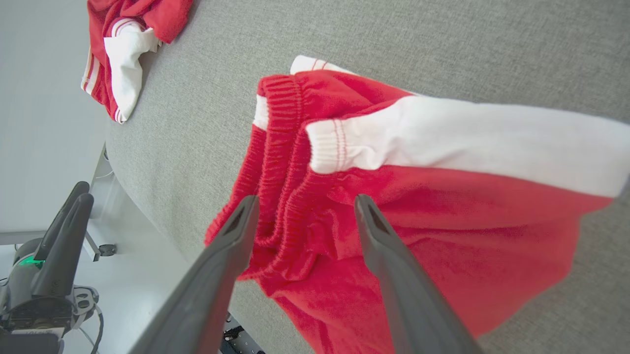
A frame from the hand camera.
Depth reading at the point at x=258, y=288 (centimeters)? 19.5 cm
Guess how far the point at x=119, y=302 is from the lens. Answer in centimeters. 92.1 cm
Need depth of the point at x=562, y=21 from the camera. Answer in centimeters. 10.5 cm
